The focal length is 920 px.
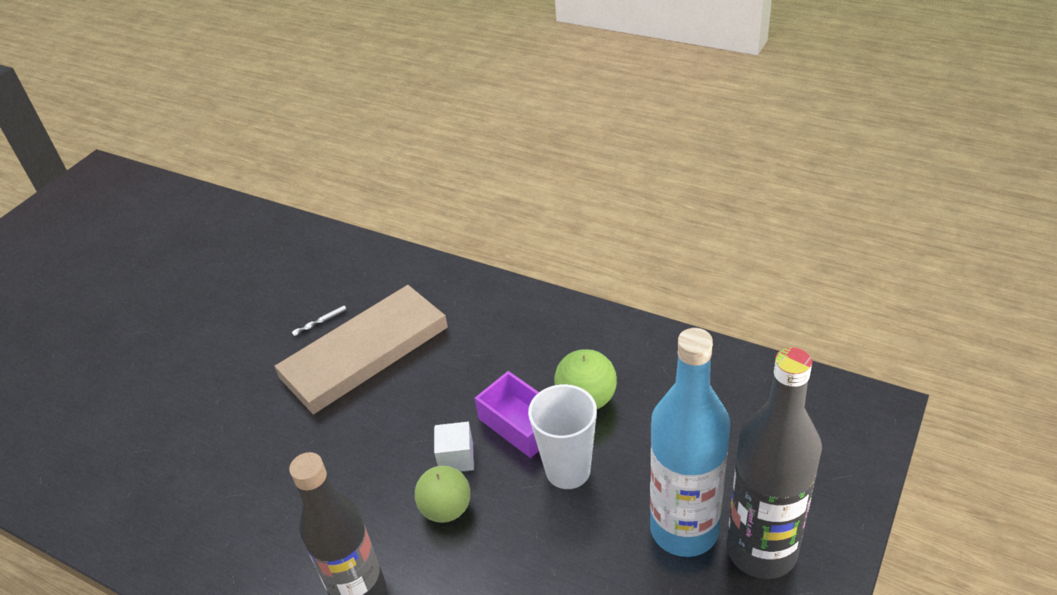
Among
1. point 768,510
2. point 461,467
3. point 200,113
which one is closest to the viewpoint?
point 768,510

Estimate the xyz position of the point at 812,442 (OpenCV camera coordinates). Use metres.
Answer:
(0.261, 0.133, 0.843)

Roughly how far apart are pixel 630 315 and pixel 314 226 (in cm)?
54.4

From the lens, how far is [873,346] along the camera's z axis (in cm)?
218.0

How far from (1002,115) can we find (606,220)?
128.8 cm

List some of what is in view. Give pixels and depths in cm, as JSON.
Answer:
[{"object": "box", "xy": [360, 348], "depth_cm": 123.2}, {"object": "bottle", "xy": [334, 533], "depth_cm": 87.9}]

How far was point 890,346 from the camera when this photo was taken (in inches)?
85.59

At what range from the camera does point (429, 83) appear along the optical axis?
10.611ft

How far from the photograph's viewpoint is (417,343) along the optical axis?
1256 millimetres

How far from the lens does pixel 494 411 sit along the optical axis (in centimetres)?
111.3

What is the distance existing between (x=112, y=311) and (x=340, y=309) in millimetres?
352

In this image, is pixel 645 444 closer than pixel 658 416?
No

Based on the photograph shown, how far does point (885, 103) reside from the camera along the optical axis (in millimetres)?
2906

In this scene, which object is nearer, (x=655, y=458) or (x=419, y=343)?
(x=655, y=458)

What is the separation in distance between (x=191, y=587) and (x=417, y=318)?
441mm

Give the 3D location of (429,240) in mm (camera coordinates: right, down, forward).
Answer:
(-279, -162, 2606)

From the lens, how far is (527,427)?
1.139 metres

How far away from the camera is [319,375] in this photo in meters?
1.202
